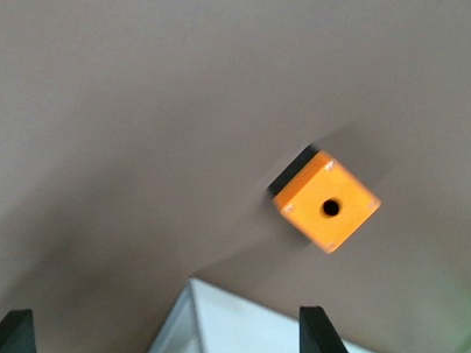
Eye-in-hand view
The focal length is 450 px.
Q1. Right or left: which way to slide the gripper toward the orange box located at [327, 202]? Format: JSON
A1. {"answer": "right"}

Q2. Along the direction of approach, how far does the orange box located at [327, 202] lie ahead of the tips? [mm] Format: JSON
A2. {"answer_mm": 304}

